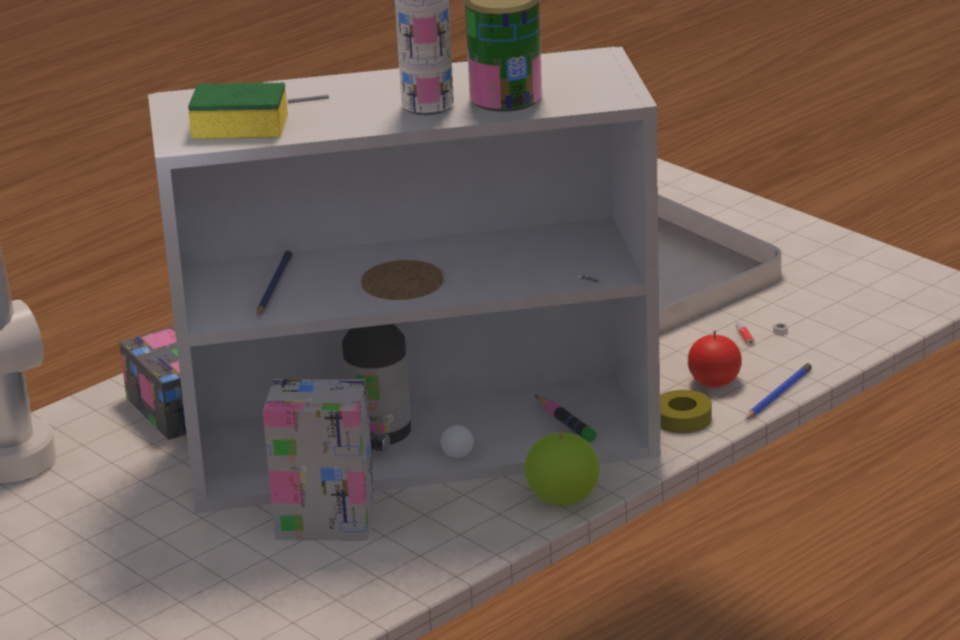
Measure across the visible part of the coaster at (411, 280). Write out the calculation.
Actual size ≈ 8.5 cm
Edge pixels: (361, 280), (442, 280)
Apparent size = 442 − 361 = 81 px
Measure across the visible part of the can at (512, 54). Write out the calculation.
Actual size ≈ 7.3 cm
Edge pixels: (467, 56), (540, 54)
Apparent size = √((540 − 467)² + (56 − 54)²) = 73 px
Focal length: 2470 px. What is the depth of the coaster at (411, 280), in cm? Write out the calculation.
Depth = focal length × actual size / apparent size = 2470 × 8.5 / 81 = 259.2 cm
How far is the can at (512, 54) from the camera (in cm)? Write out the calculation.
Depth = focal length × actual size / apparent size = 2470 × 7.3 / 73 = 247.0 cm
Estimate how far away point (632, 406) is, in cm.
272.5
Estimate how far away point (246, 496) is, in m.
2.60
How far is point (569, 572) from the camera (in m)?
3.71
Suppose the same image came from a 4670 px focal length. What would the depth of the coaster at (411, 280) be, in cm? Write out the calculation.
Depth = focal length × actual size / apparent size = 4670 × 8.5 / 81 = 490.1 cm
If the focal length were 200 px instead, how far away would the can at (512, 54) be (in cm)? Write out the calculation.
Depth = focal length × actual size / apparent size = 200 × 7.3 / 73 = 20.0 cm
